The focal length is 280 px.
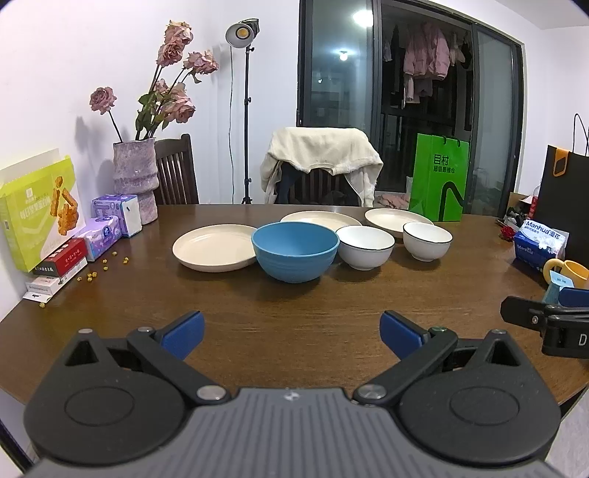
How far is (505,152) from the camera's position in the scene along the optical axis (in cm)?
212.6

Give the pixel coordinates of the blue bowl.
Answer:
(295, 252)

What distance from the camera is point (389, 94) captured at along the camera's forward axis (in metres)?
3.098

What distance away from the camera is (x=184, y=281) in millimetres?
465

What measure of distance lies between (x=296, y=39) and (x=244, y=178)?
1201 mm

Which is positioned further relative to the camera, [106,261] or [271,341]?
[106,261]

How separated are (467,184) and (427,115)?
1.807 m

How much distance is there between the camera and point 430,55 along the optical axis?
2.251m

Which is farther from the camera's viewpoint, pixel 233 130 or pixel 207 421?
pixel 233 130

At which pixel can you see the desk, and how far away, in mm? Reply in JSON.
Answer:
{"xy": [294, 316], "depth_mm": 393}

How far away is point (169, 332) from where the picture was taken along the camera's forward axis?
10.0cm

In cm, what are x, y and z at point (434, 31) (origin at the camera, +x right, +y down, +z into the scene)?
(155.7, -236.0, 203.3)

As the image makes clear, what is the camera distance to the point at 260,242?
49.3 centimetres

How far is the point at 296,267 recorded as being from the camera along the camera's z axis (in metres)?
0.421

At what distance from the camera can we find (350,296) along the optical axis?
440mm

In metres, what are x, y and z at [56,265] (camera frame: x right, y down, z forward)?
(-0.455, 0.037, 0.382)

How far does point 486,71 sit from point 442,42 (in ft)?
2.040

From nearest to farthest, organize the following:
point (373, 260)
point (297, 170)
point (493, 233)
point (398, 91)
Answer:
point (373, 260) → point (493, 233) → point (297, 170) → point (398, 91)

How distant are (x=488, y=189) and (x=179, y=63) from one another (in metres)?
2.947
